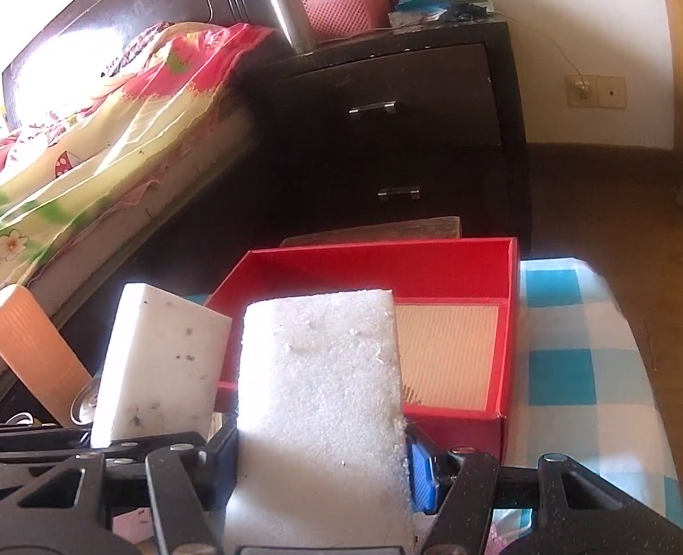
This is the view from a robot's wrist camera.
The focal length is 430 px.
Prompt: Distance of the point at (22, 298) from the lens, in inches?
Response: It's about 11.1 in away.

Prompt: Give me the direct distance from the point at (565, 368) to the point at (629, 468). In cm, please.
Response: Straight line: 9.9 cm.

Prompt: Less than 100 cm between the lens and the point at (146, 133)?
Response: Yep

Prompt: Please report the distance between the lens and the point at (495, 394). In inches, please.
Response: It's about 11.7 in away.

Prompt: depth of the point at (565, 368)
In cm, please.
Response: 30.0 cm, roughly.

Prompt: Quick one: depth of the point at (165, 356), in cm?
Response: Approximately 18.4 cm.

